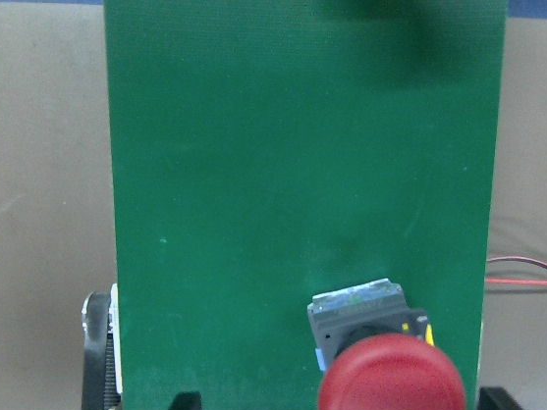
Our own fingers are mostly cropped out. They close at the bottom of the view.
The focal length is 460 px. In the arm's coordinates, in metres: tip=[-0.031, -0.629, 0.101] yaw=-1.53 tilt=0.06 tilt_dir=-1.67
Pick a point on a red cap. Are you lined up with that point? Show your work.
Red cap: pixel (390, 402)
Going straight down, the gripper lands at: (337, 399)
Offset right in the picture ≈ 0.013 m
Offset up in the picture ≈ 0.009 m
Picture right, in the arm's axes = (cos(yaw), sin(yaw)) = (cos(-1.53), sin(-1.53)) = (0.041, -0.999)
Picture up, in the arm's axes = (-sin(yaw), cos(yaw)) = (0.999, 0.041)
Move = offset right × picture right + offset up × picture up = 0.013 × (0.041, -0.999) + 0.009 × (0.999, 0.041) = (0.010, -0.013) m
Target = tip + move = (-0.031, -0.629) + (0.010, -0.013) = (-0.021, -0.642) m
Length of the move = √(0.010² + (-0.013)²) = 0.016 m
Lined up (within 0.02 m)? 0.016 < 0.02, so yes
